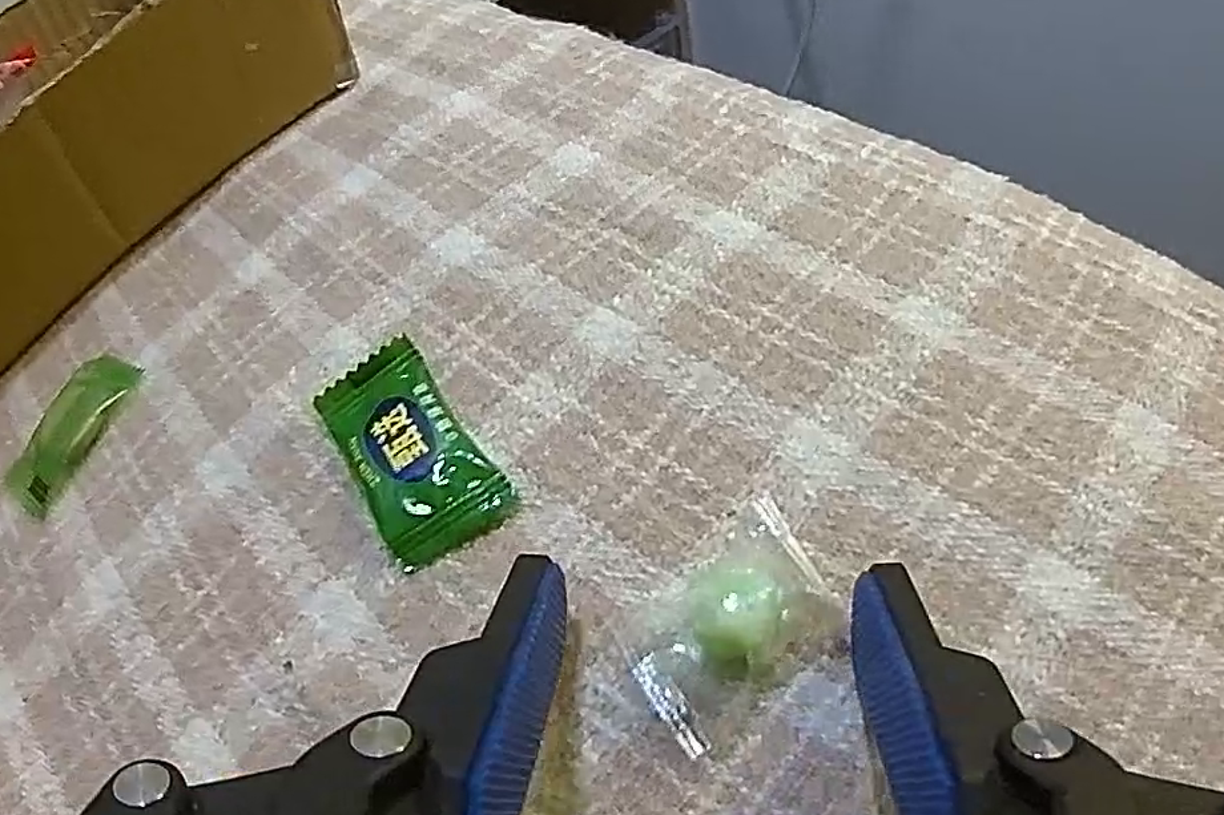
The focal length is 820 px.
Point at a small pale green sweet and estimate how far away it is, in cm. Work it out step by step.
Position in the image: (735, 605)
Endpoints: (688, 618), (784, 618)
Size in the image = 784 − 688 = 96 px
True size ≈ 1.5 cm
Distance = focal length × true size / size in the image = 820 × 1.5 / 96 = 12.8 cm
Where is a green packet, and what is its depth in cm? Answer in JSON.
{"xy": [431, 491], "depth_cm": 14.1}
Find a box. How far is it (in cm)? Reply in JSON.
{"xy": [196, 35], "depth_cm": 18.8}
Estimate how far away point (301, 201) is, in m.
0.207
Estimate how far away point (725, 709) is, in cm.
11.9
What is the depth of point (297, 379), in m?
0.168
